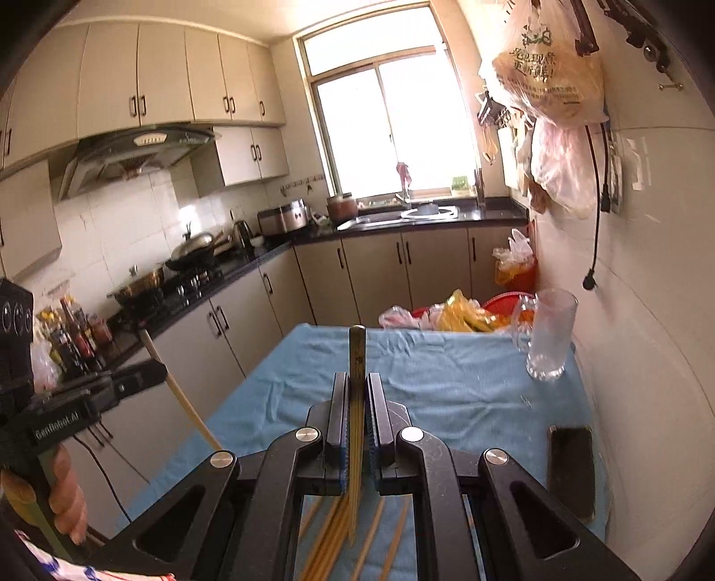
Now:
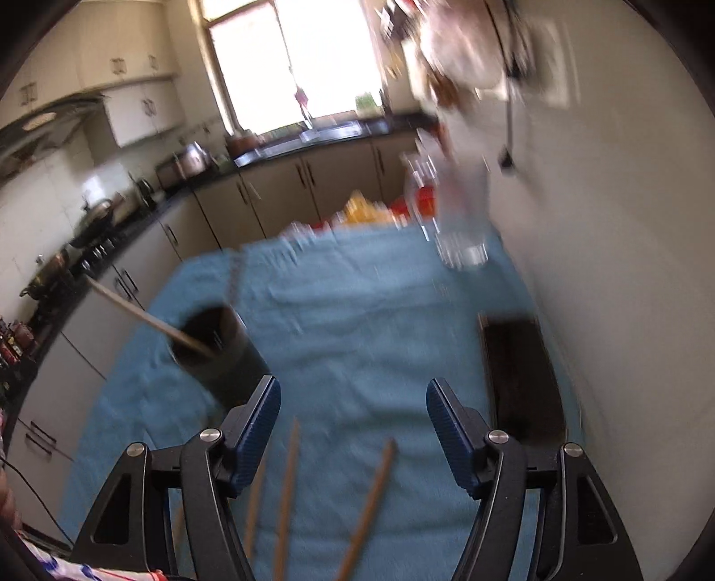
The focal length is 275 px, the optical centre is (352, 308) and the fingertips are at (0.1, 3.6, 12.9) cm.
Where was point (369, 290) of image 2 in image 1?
[470, 389]
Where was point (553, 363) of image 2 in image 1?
[594, 462]
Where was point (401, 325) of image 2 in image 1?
[493, 423]
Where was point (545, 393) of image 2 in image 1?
[584, 483]
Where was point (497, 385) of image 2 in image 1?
[553, 475]
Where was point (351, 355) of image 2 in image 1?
[454, 442]
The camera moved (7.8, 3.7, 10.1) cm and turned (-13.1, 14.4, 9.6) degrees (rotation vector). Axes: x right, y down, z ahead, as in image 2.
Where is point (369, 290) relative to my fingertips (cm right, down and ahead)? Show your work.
Same point in image 1: (470, 389)
Lens distortion: too large to triangulate
Depth ≈ 38.5 cm
Right of the camera = (x - centre x) * depth / focal length = (369 - 352) * 38.5 / 275 = 2.4 cm
Down from the camera = (y - centre y) * depth / focal length = (290 - 308) * 38.5 / 275 = -2.5 cm
Offset = (right, down, depth) - fingertips = (2.4, -2.5, 38.5) - (0.1, 3.6, 12.9) = (2.3, -6.1, 25.6) cm
Is that point where the fingertips would close? no
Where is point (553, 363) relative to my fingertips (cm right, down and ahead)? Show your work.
Same point in image 1: (594, 462)
Lens distortion: too large to triangulate
Depth ≈ 23.0 cm
Right of the camera ≈ 21.2 cm
Down from the camera ≈ 5.7 cm
Offset = (right, down, depth) - fingertips = (21.2, 5.7, 23.0) - (0.1, 3.6, 12.9) = (21.1, 2.1, 10.1) cm
Is that point where the fingertips would close? no
